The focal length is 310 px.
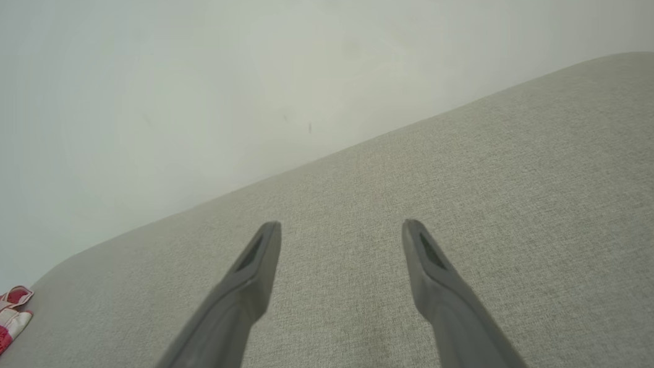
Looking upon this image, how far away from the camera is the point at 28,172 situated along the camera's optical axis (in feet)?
2.241

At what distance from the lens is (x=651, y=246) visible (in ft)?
0.472

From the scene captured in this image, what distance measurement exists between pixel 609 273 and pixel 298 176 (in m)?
0.332

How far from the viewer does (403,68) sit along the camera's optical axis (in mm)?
515

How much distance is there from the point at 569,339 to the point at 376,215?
160mm

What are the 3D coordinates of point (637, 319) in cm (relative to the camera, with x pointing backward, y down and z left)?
(-12.2, 6.4, -14.9)

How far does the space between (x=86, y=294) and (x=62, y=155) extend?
40.9cm

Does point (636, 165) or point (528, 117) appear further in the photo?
point (528, 117)

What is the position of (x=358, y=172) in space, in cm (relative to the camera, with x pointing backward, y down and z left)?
(-34.3, -1.3, -3.6)

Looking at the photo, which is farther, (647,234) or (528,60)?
(528,60)

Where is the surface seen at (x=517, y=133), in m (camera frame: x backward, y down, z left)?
(-0.276, -0.048, -0.179)

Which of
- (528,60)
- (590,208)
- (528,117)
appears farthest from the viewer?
(528,60)

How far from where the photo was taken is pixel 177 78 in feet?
1.828

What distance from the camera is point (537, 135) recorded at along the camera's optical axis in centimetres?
26.2

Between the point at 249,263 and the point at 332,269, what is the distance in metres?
0.148

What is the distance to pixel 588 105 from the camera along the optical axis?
27.1cm

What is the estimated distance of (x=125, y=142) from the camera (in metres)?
0.629

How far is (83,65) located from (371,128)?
1.659 feet

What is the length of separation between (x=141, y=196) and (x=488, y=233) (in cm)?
71.8

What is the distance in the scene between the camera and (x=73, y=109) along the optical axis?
60.2cm

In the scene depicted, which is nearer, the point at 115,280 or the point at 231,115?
the point at 115,280

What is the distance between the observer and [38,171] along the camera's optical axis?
0.681 metres

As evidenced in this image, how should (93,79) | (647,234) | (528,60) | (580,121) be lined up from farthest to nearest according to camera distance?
(93,79) > (528,60) > (580,121) > (647,234)
